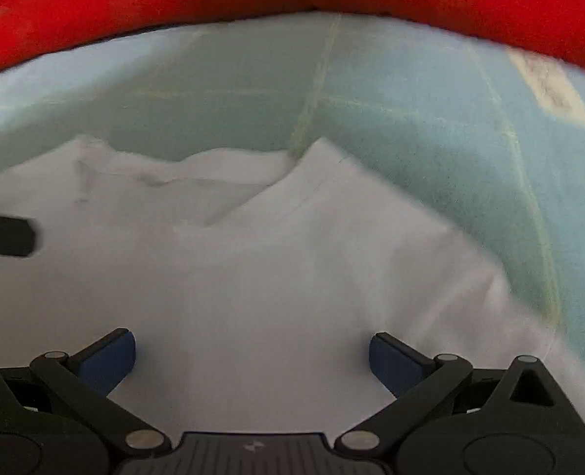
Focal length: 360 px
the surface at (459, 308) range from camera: 13.9 centimeters
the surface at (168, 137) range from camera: 23.2 centimeters
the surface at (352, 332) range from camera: 13.5 centimeters
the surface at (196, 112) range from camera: 25.0 centimeters
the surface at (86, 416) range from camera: 5.7 centimeters
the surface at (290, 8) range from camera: 36.6 centimeters
